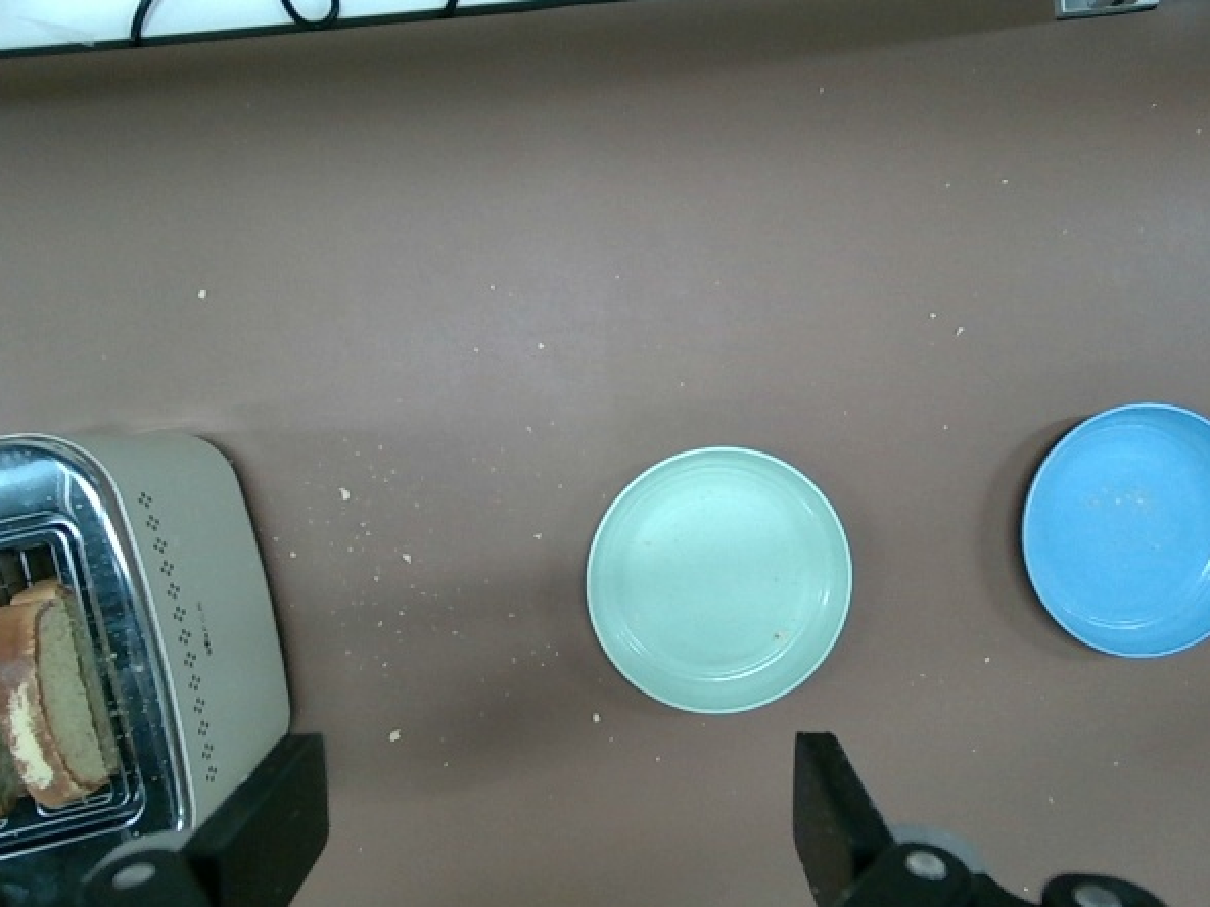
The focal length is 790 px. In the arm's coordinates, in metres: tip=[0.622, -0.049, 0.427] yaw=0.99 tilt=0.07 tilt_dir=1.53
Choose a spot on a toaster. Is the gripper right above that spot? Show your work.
Toaster: at (131, 517)
Spot straight below the gripper: (568, 502)
Error right in the image ≈ -0.230 m
Error up in the image ≈ 0.017 m
Image right, in the arm's axes = (cos(yaw), sin(yaw)) = (cos(0.99), sin(0.99)) = (0.549, 0.836)
Image up, in the arm's axes = (-sin(yaw), cos(yaw)) = (-0.836, 0.549)
Move = error right × image right + error up × image up = -0.230 × (0.549, 0.836) + 0.017 × (-0.836, 0.549) = (-0.140, -0.183) m
Target = tip + move = (0.622, -0.049) + (-0.140, -0.183) = (0.482, -0.232) m
Distance to move = √((-0.140)² + (-0.183)²) = 0.230 m
Lined up (within 0.02 m)? 0.230 ≥ 0.02, so no
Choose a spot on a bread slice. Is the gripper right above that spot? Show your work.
Bread slice: at (37, 675)
Spot straight below the gripper: (568, 502)
Error right in the image ≈ -0.243 m
Error up in the image ≈ -0.047 m
Image right, in the arm's axes = (cos(yaw), sin(yaw)) = (cos(0.99), sin(0.99)) = (0.549, 0.836)
Image up, in the arm's axes = (-sin(yaw), cos(yaw)) = (-0.836, 0.549)
Move = error right × image right + error up × image up = -0.243 × (0.549, 0.836) + (-0.047) × (-0.836, 0.549) = (-0.094, -0.229) m
Target = tip + move = (0.622, -0.049) + (-0.094, -0.229) = (0.528, -0.278) m
Distance to move = √((-0.094)² + (-0.229)²) = 0.248 m
Lined up (within 0.02 m)? 0.248 ≥ 0.02, so no
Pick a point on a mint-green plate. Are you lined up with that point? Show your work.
Mint-green plate: at (718, 589)
Spot straight below the gripper: (568, 502)
Error right in the image ≈ 0.112 m
Error up in the image ≈ -0.069 m
Image right, in the arm's axes = (cos(yaw), sin(yaw)) = (cos(0.99), sin(0.99)) = (0.549, 0.836)
Image up, in the arm's axes = (-sin(yaw), cos(yaw)) = (-0.836, 0.549)
Move = error right × image right + error up × image up = 0.112 × (0.549, 0.836) + (-0.069) × (-0.836, 0.549) = (0.119, 0.056) m
Target = tip + move = (0.622, -0.049) + (0.119, 0.056) = (0.741, 0.007) m
Distance to move = √(0.119² + 0.056²) = 0.132 m
Lined up (within 0.02 m)? 0.132 ≥ 0.02, so no
